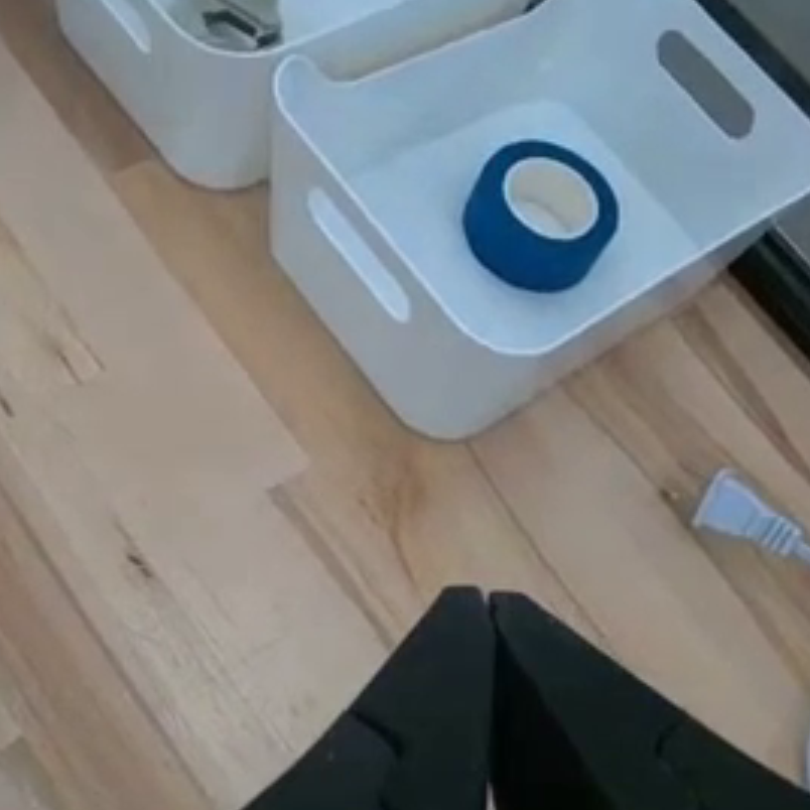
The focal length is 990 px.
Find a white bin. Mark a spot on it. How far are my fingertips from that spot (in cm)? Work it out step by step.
Where the fingertips would meet: at (492, 626), depth ≈ 10.9 cm
White bin: at (457, 340), depth ≈ 31.5 cm
Forward = object depth − fingertip depth = 31.5 − 10.9 = 20.6 cm
Right of the fingertips ≈ 0.9 cm
Down from the fingertips ≈ -5.6 cm
Distance = √(forward² + right² + down²) = √(20.6² + 0.9² + (-5.6)²) = 21.4 cm
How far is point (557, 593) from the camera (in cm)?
36.7
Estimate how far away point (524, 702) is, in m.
0.080
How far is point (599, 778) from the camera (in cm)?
6.4
